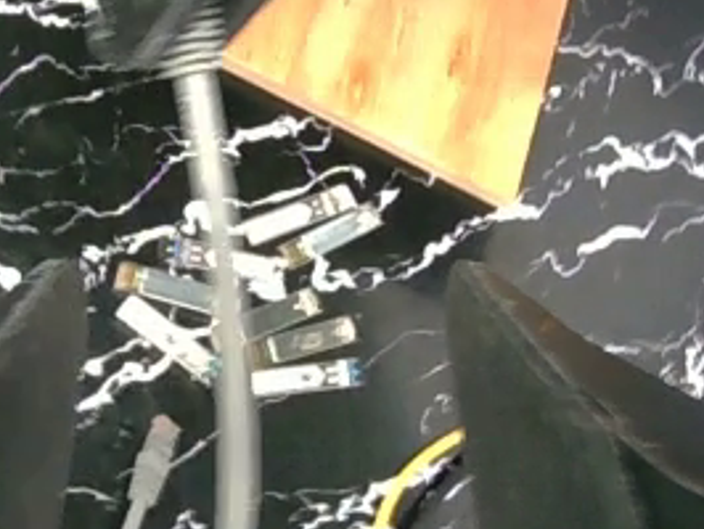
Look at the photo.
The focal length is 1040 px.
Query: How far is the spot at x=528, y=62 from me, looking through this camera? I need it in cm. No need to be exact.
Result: about 61 cm
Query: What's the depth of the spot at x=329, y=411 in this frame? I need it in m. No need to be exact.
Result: about 0.53 m
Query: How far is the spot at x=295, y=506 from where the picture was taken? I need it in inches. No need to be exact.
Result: about 20 in
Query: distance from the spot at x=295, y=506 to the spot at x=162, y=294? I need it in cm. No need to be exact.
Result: about 12 cm
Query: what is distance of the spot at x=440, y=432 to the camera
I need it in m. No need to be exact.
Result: about 0.55 m
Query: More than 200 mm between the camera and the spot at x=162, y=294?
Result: yes
